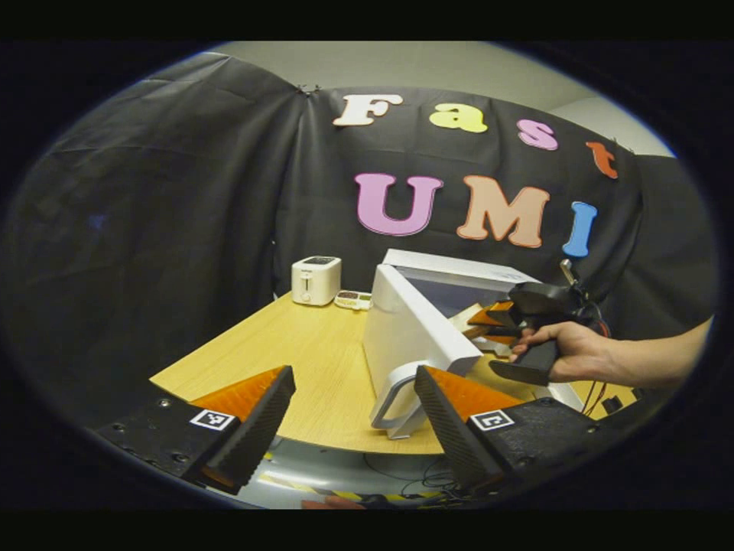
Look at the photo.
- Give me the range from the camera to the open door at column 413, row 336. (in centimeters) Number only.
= 27.0
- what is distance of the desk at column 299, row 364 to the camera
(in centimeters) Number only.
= 45.6
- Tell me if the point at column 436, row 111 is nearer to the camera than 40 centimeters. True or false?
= False
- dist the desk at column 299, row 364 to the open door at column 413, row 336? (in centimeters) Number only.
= 29.5
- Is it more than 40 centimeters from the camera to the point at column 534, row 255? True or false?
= True
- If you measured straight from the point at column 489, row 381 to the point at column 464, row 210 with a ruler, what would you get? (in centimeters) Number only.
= 63.8
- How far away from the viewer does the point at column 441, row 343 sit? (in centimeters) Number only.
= 20.8
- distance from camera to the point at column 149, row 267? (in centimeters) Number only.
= 44.3
